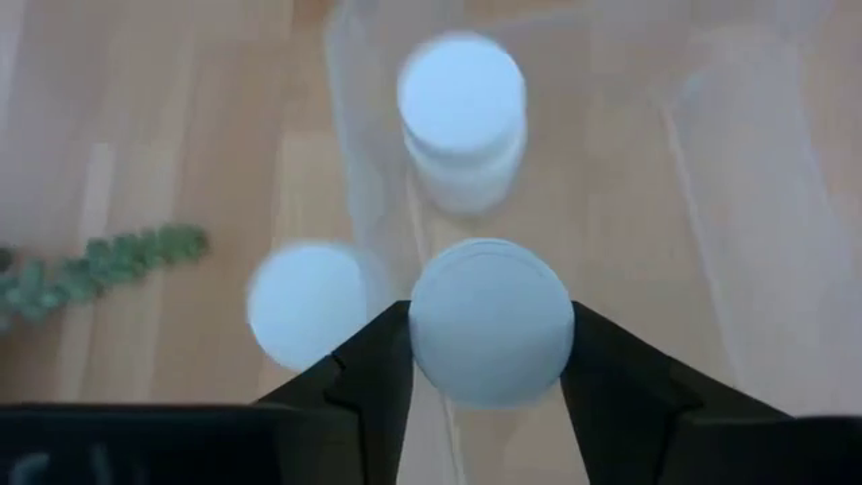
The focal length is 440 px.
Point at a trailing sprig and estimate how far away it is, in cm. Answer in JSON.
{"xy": [41, 288], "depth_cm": 17.9}
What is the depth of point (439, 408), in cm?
17.8
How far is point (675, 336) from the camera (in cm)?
17.8
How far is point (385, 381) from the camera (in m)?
0.074
